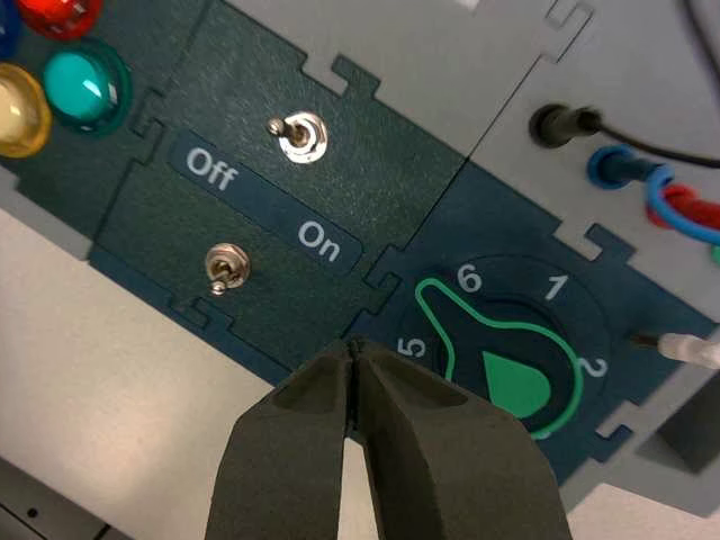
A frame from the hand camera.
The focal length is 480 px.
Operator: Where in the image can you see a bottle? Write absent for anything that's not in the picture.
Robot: absent
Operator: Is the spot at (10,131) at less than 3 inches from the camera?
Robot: no
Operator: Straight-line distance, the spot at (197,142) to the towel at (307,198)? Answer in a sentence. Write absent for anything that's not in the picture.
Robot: absent
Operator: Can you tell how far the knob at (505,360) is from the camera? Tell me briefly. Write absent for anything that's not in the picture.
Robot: 6.0 inches.
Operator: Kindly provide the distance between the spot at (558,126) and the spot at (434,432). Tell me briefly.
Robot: Roughly 4.1 inches in a straight line.
